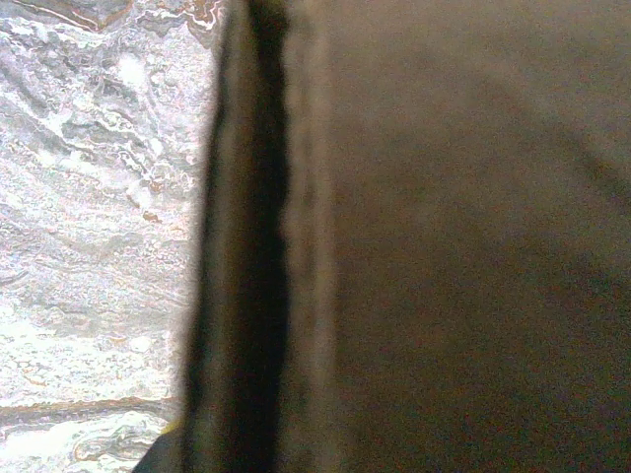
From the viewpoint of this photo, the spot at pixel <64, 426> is 24.0 centimetres away.
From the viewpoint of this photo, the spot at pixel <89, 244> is 23.8 centimetres away.
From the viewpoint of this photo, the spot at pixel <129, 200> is 24.2 centimetres away.
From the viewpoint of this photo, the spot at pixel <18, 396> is 23.3 centimetres away.
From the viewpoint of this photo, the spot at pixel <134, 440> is 25.1 centimetres away.
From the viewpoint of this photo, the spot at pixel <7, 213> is 22.6 centimetres away.
